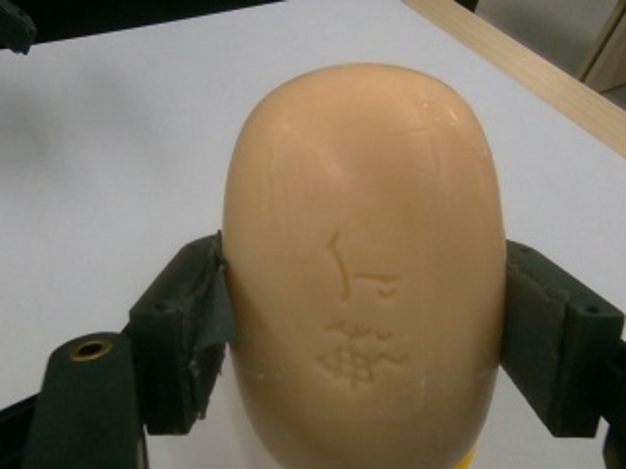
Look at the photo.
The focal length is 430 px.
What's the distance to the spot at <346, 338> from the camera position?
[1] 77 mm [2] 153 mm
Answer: 1
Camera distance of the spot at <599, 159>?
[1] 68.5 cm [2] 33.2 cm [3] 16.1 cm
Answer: 2
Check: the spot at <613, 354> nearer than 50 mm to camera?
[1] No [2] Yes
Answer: 1
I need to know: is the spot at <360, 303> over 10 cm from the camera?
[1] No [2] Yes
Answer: 1
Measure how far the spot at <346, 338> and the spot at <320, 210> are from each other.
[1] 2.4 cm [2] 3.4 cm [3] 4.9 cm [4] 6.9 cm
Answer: 1
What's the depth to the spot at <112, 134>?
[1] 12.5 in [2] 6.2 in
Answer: 1
